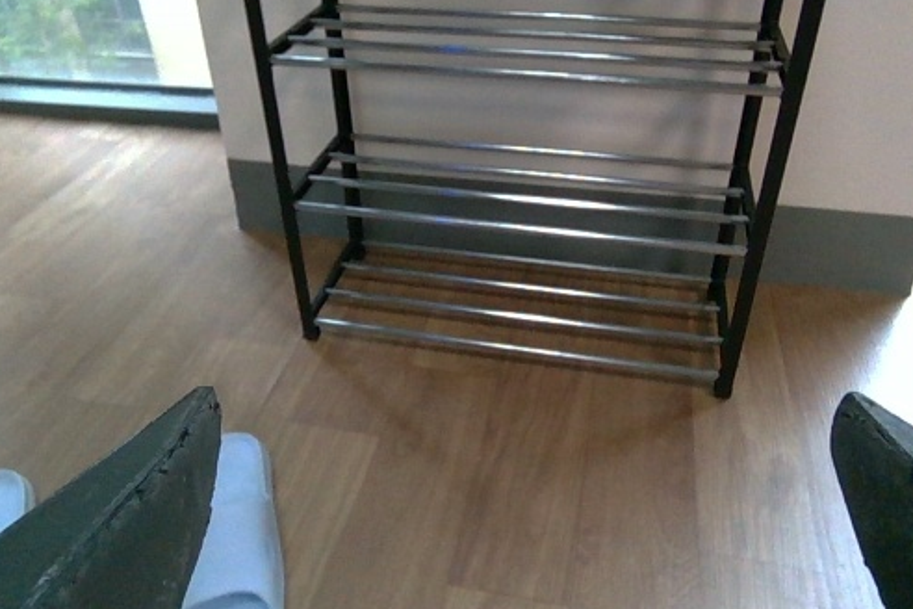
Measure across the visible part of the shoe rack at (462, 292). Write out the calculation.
Actual size ≈ 48.9 cm
Edge pixels: (255, 57), (791, 139)
Size in pixels = √((791 − 255)² + (139 − 57)²) = 542 px
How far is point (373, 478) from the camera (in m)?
0.738
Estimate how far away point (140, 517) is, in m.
0.077
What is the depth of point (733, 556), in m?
0.657
